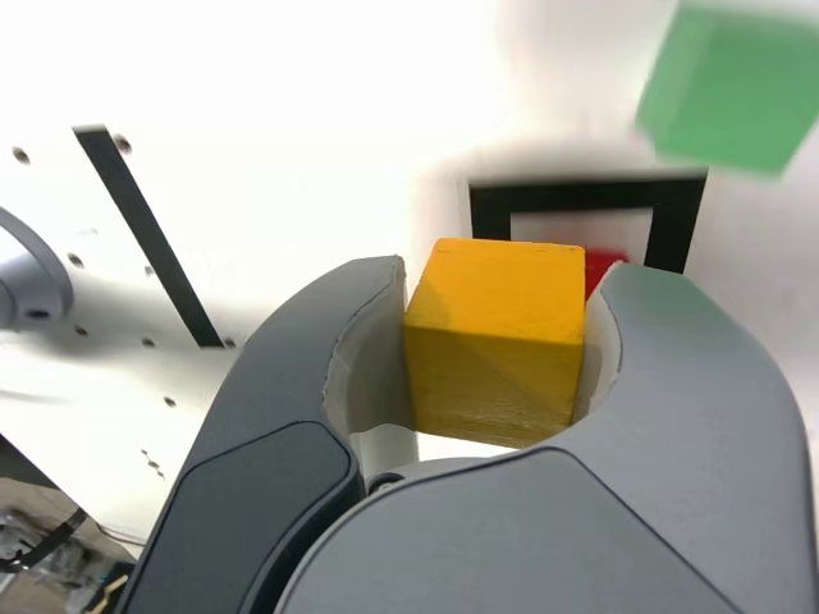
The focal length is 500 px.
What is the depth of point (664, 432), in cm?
6.3
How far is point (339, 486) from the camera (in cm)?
6.6
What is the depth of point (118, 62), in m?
0.22
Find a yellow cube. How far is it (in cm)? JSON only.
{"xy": [518, 371], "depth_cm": 10.9}
